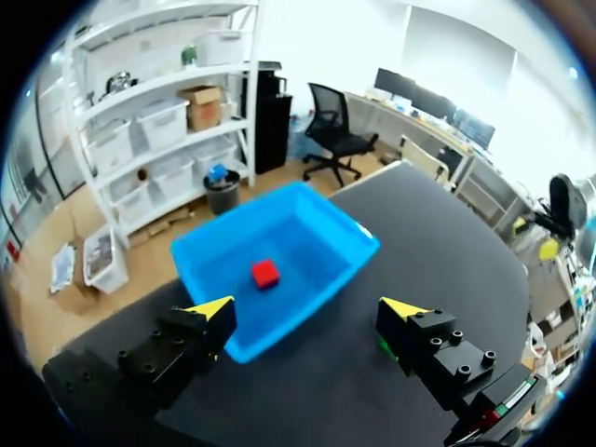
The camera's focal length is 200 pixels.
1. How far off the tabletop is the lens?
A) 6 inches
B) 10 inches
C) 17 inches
B) 10 inches
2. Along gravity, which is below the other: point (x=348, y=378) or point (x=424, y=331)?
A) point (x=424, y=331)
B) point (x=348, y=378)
B) point (x=348, y=378)
